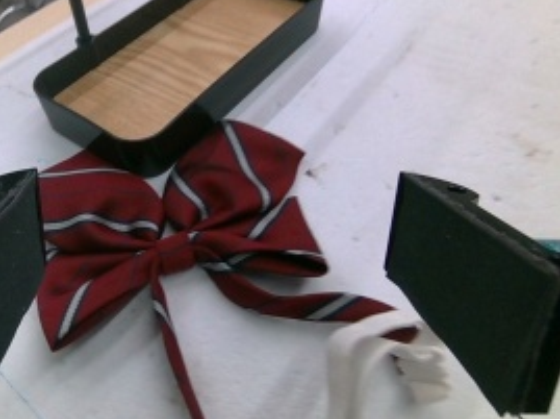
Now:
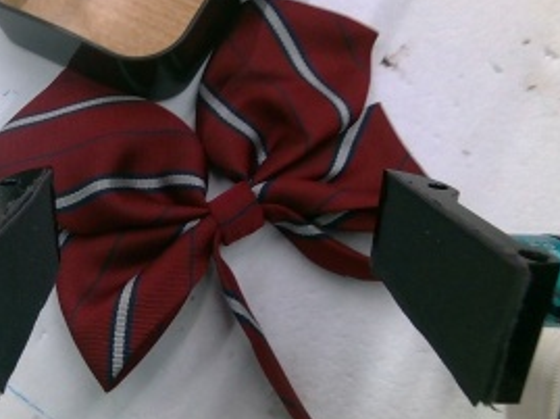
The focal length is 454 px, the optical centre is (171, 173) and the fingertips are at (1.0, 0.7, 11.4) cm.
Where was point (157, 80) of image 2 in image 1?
[143, 162]
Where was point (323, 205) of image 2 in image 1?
[236, 247]
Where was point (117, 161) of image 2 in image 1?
[100, 205]
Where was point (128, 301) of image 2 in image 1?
[81, 294]
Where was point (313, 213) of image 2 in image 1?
[227, 254]
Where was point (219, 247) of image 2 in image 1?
[159, 274]
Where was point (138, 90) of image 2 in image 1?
[128, 167]
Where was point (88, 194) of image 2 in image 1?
[74, 223]
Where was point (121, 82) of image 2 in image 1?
[118, 160]
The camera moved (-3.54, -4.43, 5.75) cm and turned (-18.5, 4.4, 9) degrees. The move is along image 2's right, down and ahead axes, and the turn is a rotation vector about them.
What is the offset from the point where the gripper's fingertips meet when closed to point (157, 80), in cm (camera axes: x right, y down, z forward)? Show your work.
Match in image 1: (143, 162)
Lens distortion: small
Corrected for the turn = (143, 162) rotated by (18.5, -4.4, -9) degrees = (91, 17)
Shift in x = 91 - 157 = -66 px
Pixels from centre = 91 - 171 = -80 px
Depth = (focal length * move right - pixels from centre * move ahead) / shift = (454 * (-3.54) - (-80) * 5.75) / (-66) = (-1607.16 - (-460)) / (-66) = -1147.16 / (-66) = 17.4 cm
Right of the camera = (x - centre x) * depth / focal length = (157 - 171) * 17.4 / 454 = -0.5 cm
Down from the camera = (y - centre y) * depth / focal length = (80 - 173) * 17.4 / 454 = -3.6 cm
From the fingertips = (right, down, depth) - fingertips = (-0.5, -3.6, 17.4) - (1.0, 0.7, 11.4) = (-1.5, -4.3, 6.0) cm
Between the fingers? no
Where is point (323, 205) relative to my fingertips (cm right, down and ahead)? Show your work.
Match in image 1: (236, 247)
Lens distortion: small
Corrected for the turn = (236, 247) rotated by (18.5, -4.4, -9) degrees = (200, 91)
Shift in x = 200 - 323 = -123 px
Pixels from centre = 200 - 171 = 29 px
Depth = (focal length * move right - pixels from centre * move ahead) / shift = (454 * (-3.54) - 29 * 5.75) / (-123) = (-1607.16 - 166.75) / (-123) = -1773.91 / (-123) = 14.4 cm
Right of the camera = (x - centre x) * depth / focal length = (323 - 171) * 14.4 / 454 = 4.8 cm
Down from the camera = (y - centre y) * depth / focal length = (205 - 173) * 14.4 / 454 = 1.0 cm
From the fingertips = (right, down, depth) - fingertips = (4.8, 1.0, 14.4) - (1.0, 0.7, 11.4) = (3.8, 0.3, 3.0) cm
Between the fingers? no
